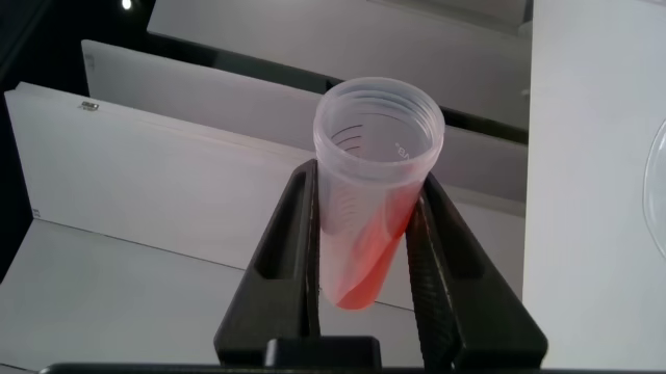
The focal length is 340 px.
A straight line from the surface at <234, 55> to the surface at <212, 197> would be 863 millimetres long.
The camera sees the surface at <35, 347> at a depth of 968 millimetres.
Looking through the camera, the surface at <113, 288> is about 1017 millimetres away.
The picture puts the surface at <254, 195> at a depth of 928 millimetres.
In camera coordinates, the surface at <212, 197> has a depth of 943 millimetres.
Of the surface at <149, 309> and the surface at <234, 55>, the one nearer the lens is the surface at <149, 309>.
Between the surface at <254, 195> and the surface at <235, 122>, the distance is 319 millimetres.
